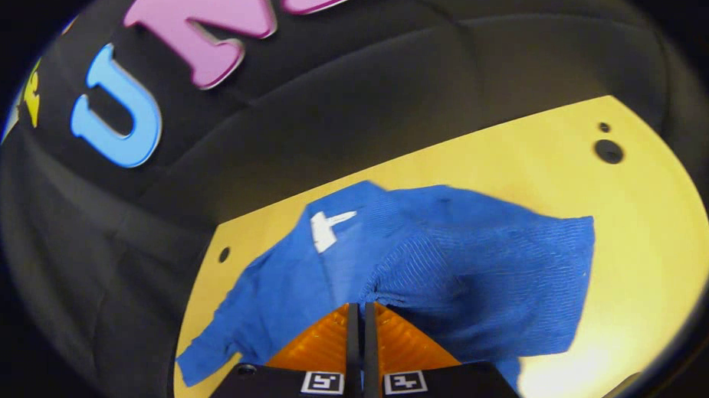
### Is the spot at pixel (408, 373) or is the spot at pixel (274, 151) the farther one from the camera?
spot at pixel (274, 151)

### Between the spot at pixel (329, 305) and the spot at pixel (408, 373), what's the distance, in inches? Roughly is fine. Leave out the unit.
11

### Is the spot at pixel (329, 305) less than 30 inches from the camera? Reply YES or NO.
YES

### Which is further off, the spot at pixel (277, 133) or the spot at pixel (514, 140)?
spot at pixel (277, 133)

